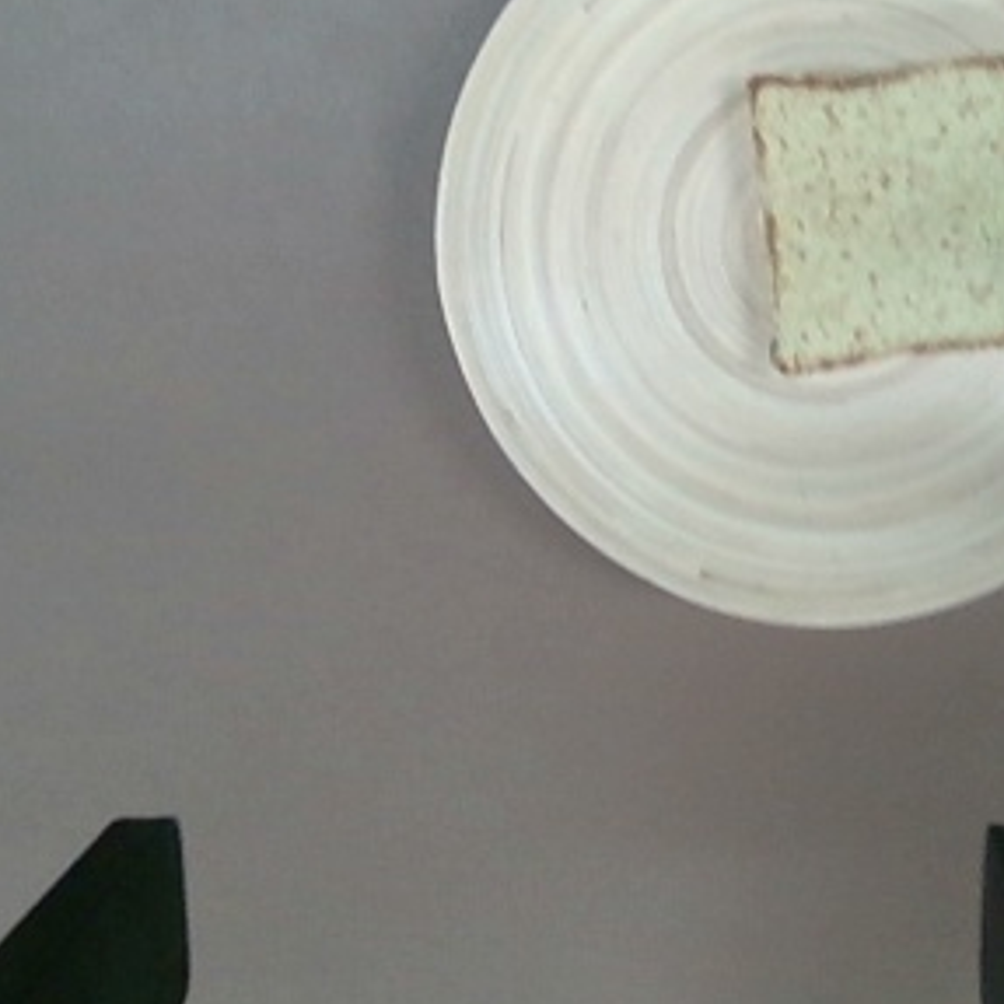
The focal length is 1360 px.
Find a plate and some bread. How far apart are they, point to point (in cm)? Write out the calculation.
Plate: pixel (886, 491), depth ~ 55.6 cm
Bread: pixel (956, 204), depth ~ 51.8 cm
Difference across the image ~ 11.4 cm
Depth difference = 55.6 - 51.8 = 3.8 cm
Straight-line distance = sqrt(difference across the image**2 + depth difference**2) = sqrt(11.4**2 + 3.8**2) = 12.0 cm
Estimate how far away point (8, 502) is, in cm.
59.6
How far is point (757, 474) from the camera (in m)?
0.560
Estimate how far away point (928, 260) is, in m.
0.525
